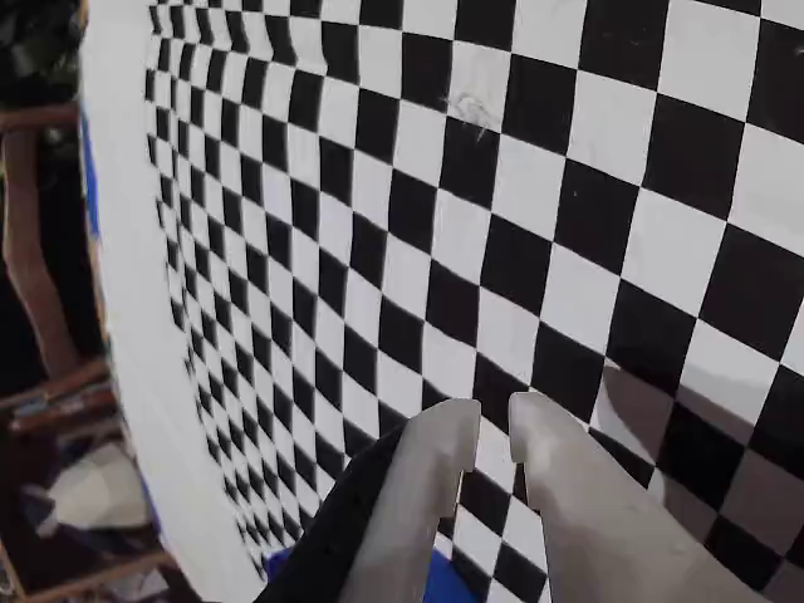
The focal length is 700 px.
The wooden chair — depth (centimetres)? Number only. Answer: 69.2
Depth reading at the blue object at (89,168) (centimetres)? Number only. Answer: 51.3
